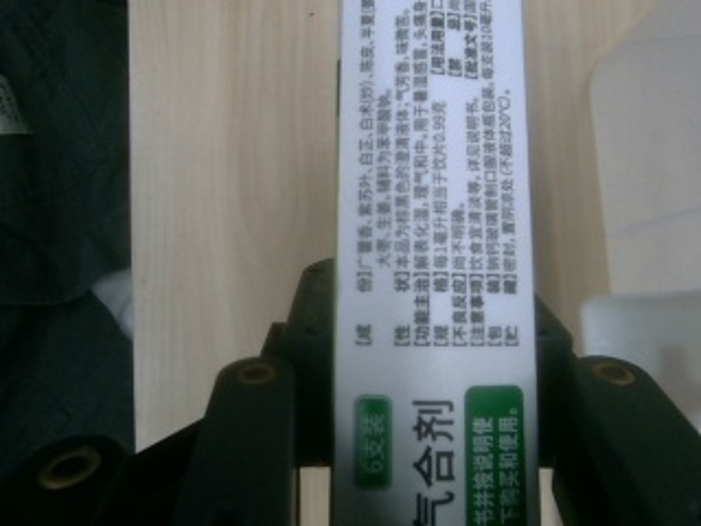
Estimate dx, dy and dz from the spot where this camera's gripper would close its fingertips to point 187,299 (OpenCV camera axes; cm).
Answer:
(-8.3, 0.7, 9.9)

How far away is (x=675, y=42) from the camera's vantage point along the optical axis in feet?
0.722

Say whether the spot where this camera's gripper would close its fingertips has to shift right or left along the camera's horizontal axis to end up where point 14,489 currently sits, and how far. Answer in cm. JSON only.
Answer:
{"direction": "left", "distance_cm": 5.1}

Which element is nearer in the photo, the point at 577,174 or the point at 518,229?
the point at 518,229

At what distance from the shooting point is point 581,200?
216mm

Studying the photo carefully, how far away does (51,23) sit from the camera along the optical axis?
0.974 ft

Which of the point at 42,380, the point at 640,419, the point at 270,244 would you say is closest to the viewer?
the point at 640,419

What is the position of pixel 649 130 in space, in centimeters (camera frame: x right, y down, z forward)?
(14.0, -6.2, 21.8)

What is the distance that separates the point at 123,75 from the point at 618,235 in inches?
11.68

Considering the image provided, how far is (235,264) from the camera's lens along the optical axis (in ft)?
0.696

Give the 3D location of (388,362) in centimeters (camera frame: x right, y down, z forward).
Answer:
(0.6, 1.5, 7.0)

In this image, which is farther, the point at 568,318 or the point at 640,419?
the point at 568,318

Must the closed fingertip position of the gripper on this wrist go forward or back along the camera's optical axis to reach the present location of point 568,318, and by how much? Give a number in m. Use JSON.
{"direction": "forward", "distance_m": 0.102}

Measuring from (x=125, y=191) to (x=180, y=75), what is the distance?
0.334 ft

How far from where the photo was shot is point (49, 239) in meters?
0.271

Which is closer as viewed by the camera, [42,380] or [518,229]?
[518,229]

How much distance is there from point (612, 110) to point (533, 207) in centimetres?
6.0

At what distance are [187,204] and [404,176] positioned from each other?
0.527ft

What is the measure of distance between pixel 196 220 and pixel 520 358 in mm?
173

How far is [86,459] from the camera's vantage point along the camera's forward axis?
63mm

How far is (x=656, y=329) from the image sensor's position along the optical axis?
216mm

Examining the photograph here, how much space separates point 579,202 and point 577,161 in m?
0.019

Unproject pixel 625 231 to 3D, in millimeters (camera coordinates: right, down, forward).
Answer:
(127, -15, 217)

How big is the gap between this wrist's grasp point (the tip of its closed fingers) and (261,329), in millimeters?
113

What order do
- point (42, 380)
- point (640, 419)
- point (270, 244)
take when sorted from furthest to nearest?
point (42, 380)
point (270, 244)
point (640, 419)

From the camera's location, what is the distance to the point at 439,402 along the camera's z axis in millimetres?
69

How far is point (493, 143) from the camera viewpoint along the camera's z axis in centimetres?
7.6
